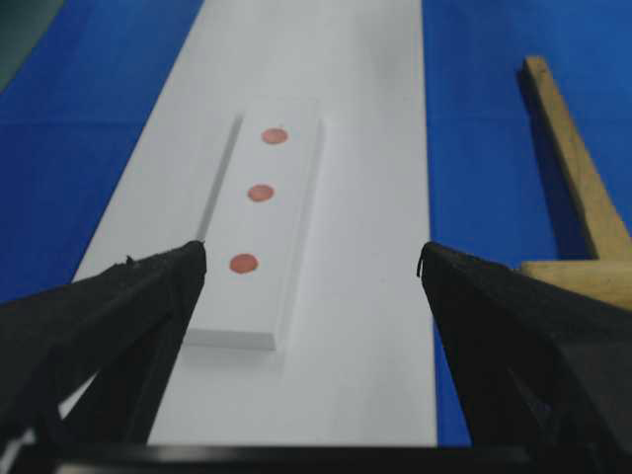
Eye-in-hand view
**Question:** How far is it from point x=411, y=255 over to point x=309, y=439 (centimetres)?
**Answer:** ~13.5 cm

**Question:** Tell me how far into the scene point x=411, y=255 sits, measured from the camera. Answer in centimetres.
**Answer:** Roughly 39.0 cm from the viewpoint.

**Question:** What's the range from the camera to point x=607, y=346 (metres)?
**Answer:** Estimated at 0.091 m.

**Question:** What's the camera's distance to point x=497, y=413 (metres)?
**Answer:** The camera is 0.125 m from point x=497, y=413.

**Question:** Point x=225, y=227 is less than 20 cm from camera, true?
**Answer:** No

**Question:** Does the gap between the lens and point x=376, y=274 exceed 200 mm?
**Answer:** Yes

